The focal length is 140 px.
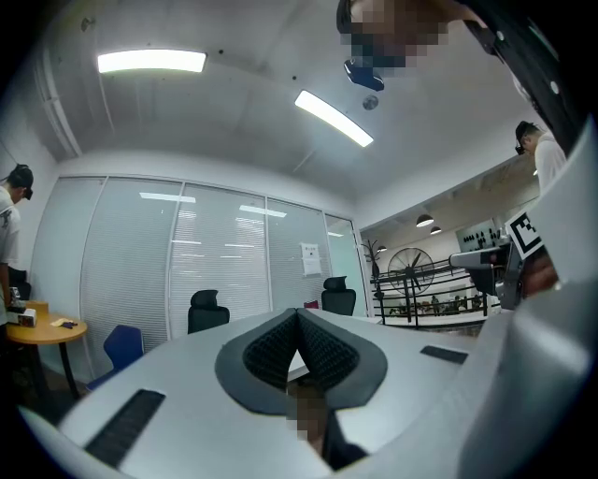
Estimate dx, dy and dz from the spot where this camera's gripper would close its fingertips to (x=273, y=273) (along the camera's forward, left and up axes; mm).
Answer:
(1572, 285, -367)

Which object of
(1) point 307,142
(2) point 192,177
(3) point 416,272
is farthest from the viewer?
(1) point 307,142

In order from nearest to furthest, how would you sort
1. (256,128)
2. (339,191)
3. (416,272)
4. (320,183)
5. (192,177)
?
(192,177)
(416,272)
(256,128)
(320,183)
(339,191)

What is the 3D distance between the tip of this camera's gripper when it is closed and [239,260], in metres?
1.552

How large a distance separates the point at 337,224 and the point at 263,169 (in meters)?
1.720

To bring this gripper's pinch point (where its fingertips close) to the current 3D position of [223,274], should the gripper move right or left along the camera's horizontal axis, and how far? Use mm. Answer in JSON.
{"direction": "left", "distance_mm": 770}

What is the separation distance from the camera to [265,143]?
7.374 feet

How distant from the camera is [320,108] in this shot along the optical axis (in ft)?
3.861

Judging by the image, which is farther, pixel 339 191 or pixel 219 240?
pixel 339 191

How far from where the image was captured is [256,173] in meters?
1.989

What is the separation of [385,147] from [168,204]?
3.846 m

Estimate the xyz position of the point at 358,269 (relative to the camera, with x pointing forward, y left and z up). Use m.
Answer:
(2.711, -1.269, -0.628)

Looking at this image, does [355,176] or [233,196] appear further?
[355,176]

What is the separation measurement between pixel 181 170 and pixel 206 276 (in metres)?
1.347

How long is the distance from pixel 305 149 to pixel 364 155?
4.325ft

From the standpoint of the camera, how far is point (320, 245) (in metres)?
2.263

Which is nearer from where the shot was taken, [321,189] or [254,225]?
[254,225]

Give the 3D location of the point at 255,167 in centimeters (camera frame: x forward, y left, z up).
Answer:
(200.4, 62.4, 110.0)

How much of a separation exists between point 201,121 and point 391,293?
190.18 inches

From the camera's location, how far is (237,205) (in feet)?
5.560

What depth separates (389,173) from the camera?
2548 millimetres

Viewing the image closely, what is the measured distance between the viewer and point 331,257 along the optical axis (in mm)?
2299

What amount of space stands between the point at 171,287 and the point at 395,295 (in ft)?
12.185

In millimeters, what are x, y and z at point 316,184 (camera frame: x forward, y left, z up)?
(2681, -400, 1078)

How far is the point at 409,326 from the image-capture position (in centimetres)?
188.8

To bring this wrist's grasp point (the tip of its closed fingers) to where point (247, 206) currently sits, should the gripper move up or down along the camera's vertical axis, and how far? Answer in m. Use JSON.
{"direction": "up", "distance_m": 0.483}

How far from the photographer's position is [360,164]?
112.53 inches
